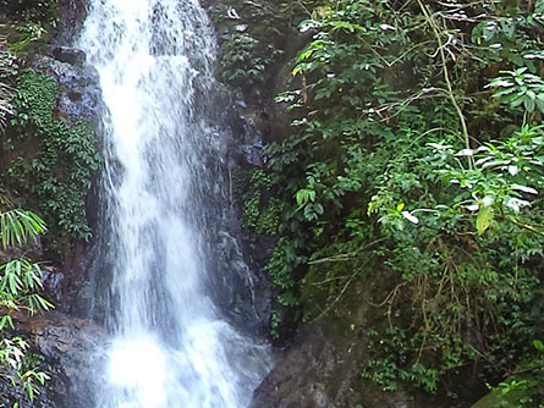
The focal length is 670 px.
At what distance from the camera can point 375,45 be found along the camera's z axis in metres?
7.42

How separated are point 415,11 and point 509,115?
1622 millimetres

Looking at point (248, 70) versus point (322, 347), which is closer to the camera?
point (322, 347)

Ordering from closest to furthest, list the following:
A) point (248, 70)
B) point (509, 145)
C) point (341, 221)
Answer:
point (509, 145)
point (341, 221)
point (248, 70)

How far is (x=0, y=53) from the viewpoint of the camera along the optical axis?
8206 millimetres

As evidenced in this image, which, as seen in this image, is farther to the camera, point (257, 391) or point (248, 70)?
point (248, 70)

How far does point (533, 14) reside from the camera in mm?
5980

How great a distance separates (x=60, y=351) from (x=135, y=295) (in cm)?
123

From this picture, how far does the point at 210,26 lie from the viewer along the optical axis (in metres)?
10.4

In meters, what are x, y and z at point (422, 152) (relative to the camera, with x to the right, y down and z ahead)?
(1.34, -0.47, 6.31)

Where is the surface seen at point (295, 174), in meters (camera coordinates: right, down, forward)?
(0.28, -0.38, 8.66)

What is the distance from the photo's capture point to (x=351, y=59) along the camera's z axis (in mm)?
7791

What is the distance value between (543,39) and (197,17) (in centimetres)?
552

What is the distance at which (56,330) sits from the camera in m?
7.85

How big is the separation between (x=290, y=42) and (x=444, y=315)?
16.0 ft

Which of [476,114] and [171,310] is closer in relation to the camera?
[476,114]

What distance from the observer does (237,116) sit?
9.51 metres

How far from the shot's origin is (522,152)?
401 centimetres

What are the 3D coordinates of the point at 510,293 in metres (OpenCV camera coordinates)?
(2.21, 0.85, 6.60)

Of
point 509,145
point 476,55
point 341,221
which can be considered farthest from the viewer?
point 341,221

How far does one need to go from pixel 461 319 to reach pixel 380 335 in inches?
30.9

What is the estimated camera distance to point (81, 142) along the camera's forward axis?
339 inches

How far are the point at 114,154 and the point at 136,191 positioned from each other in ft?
1.92
